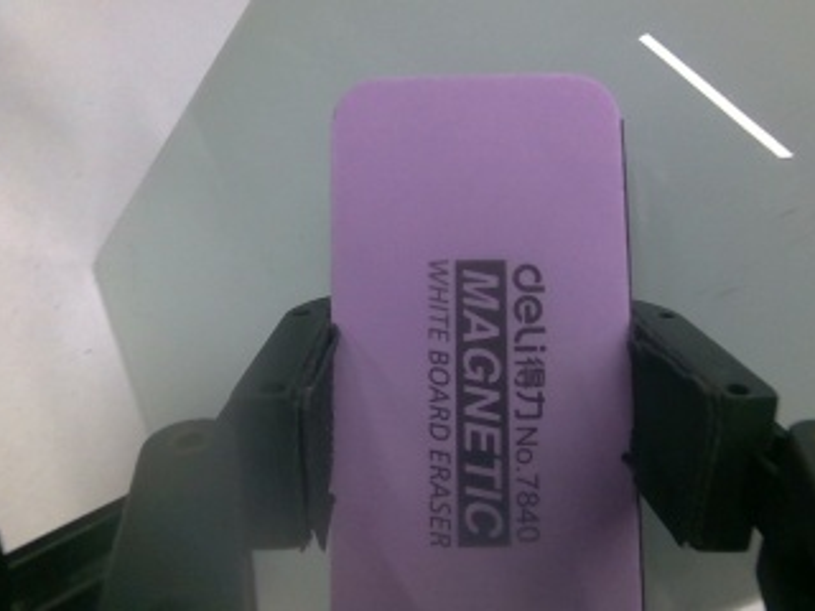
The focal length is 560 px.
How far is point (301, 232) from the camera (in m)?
0.166
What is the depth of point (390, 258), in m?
0.090
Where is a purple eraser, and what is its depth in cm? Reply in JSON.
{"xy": [485, 523], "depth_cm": 8.6}
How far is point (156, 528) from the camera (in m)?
0.054
